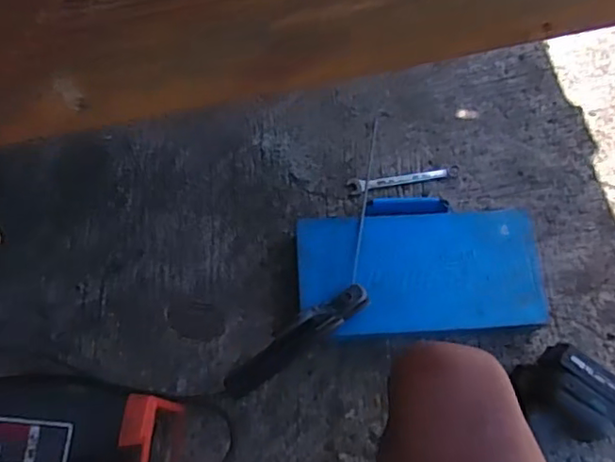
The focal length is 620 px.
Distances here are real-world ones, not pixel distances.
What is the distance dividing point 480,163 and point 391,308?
0.26 metres

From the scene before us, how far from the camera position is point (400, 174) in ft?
2.82

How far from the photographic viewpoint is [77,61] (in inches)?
8.85

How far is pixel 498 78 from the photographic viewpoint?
35.86 inches

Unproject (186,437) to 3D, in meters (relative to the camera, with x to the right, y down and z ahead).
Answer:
(-0.145, 0.247, 0.732)

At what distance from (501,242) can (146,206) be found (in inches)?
18.62

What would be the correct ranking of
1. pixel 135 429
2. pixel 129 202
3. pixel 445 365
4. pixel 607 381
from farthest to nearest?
pixel 129 202 → pixel 607 381 → pixel 135 429 → pixel 445 365

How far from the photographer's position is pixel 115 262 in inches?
32.37

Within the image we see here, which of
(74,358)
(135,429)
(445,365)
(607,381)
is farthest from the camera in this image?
(74,358)

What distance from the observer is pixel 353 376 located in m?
0.77

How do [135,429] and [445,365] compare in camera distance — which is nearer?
[445,365]

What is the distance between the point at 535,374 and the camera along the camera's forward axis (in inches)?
28.70

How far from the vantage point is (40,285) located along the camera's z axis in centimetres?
80.4

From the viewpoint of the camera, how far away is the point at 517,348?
0.78m

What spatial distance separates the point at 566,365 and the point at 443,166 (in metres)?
0.31

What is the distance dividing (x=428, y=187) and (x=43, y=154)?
531 millimetres

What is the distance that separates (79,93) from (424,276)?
592 millimetres

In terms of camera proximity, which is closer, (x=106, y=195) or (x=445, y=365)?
(x=445, y=365)

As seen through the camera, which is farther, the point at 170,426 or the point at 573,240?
the point at 573,240

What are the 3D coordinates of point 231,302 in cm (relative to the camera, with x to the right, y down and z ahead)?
(-9.9, 9.2, 79.7)

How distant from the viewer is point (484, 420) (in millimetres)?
485

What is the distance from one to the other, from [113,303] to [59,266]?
0.296ft

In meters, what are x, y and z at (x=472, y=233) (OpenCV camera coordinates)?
(0.210, 0.003, 0.789)
